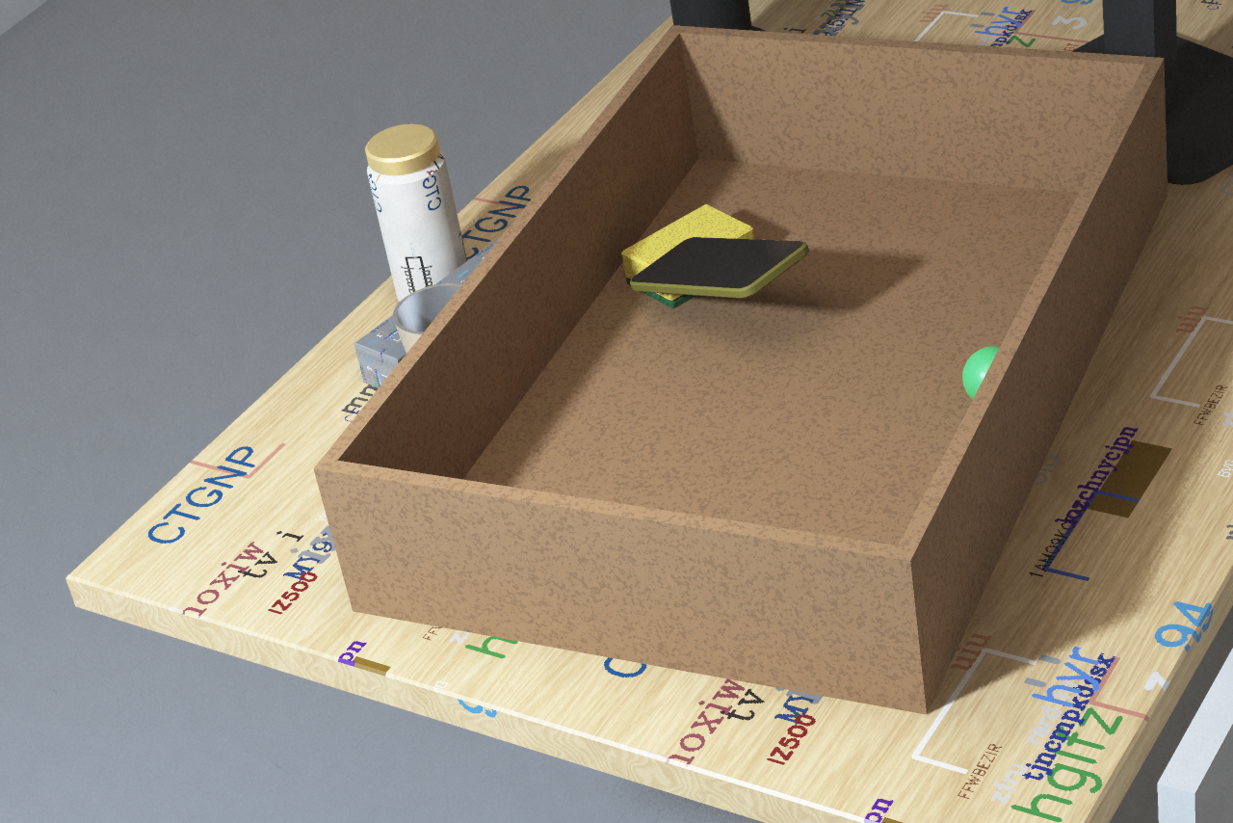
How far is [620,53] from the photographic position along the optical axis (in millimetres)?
4054

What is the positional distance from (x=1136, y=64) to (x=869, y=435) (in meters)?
0.37

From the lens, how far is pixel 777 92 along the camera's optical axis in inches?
79.22

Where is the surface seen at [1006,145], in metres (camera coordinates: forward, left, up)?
(1.954, -0.303, 0.207)

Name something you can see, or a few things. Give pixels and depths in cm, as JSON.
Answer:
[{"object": "jar", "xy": [414, 206], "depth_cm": 189.7}]

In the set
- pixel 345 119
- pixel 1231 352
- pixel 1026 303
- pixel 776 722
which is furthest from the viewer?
pixel 345 119

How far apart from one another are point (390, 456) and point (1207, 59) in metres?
0.82

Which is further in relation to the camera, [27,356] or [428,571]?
[27,356]

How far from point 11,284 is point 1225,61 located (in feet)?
7.18

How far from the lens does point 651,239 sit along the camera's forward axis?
193.2 cm

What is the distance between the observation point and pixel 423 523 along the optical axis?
1.59m

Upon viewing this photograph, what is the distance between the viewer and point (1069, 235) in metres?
1.69

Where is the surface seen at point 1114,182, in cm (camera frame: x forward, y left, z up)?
(177.3, -35.1, 16.2)

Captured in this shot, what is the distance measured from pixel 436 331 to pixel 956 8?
742 millimetres

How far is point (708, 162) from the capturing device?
207.6cm

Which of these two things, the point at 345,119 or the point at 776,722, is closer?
the point at 776,722

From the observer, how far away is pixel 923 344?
71.57 inches

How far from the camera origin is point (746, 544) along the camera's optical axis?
58.52 inches
